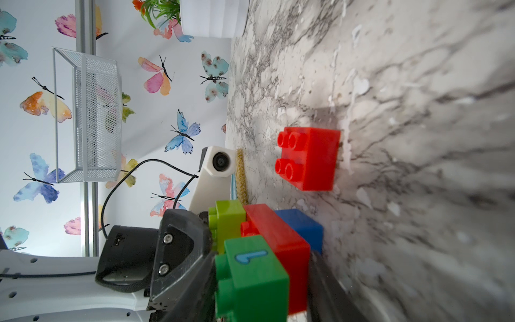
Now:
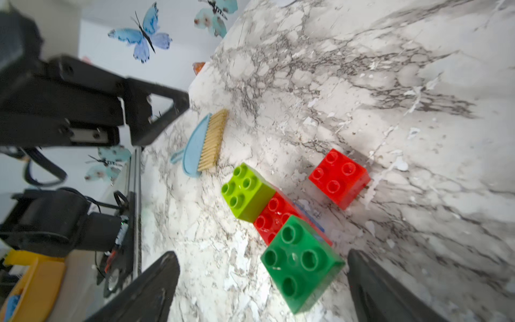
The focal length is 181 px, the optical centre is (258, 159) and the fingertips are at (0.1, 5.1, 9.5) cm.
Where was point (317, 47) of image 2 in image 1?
[265, 40]
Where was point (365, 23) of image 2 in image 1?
out of view
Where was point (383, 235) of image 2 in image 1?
[380, 201]
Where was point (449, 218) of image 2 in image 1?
[454, 113]
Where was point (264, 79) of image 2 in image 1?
[249, 102]
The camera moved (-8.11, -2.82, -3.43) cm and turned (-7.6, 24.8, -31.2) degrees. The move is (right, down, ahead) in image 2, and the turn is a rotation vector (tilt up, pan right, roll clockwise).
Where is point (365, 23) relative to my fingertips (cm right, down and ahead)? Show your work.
In image 1: out of view, so can't triangulate
Depth ≈ 20.8 cm
Right of the camera ≈ 12.4 cm
Down from the camera ≈ -14.7 cm
Offset = (right, down, depth) - fingertips = (12.4, -14.7, 20.8) - (0.1, 5.1, 9.5) = (12.3, -19.8, 11.3) cm
Between the fingers? no
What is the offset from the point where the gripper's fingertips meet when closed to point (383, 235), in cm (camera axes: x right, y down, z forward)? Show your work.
In image 1: (380, 201)
Lens distortion: small
With the camera's turn undone = (380, 201) rotated by (7.6, -24.8, 31.2) degrees = (263, 202)
Parallax in x = 263 - 383 = -120 px
Pixels from centre = 263 - 258 = 5 px
Depth = (focal length × move right - pixels from centre × move ahead) / parallax = (181 × (-8.11) - 5 × (-3.43)) / (-120) = (-1467.91 - (-17.15)) / (-120) = -1450.76 / (-120) = 12.1 cm
Right of the camera ≈ 8.3 cm
Down from the camera ≈ 4.7 cm
Offset = (right, down, depth) - fingertips = (8.3, 4.7, 12.1) - (0.1, 5.1, 9.5) = (8.2, -0.4, 2.6) cm
Between the fingers? no
